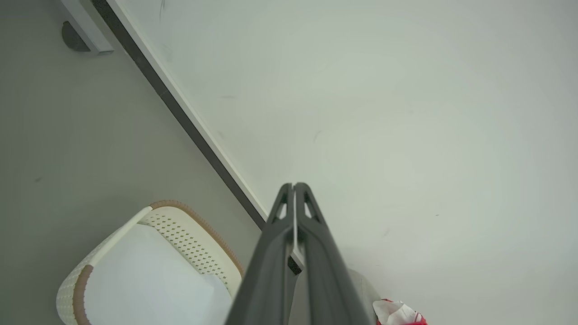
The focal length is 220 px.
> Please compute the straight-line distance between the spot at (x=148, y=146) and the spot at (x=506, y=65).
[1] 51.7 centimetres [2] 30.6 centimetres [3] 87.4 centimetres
[3] 87.4 centimetres
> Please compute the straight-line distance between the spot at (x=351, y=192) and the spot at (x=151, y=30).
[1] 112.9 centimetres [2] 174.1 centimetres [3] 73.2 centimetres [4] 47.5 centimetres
[3] 73.2 centimetres
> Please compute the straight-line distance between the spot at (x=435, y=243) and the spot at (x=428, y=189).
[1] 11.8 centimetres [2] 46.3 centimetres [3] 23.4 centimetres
[3] 23.4 centimetres
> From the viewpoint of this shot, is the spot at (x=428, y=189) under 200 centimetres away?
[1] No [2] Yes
[2] Yes
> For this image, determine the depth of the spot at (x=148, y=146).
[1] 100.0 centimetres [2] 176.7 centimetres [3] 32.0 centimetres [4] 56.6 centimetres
[4] 56.6 centimetres
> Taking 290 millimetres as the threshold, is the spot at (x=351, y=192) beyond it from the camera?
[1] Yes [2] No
[1] Yes
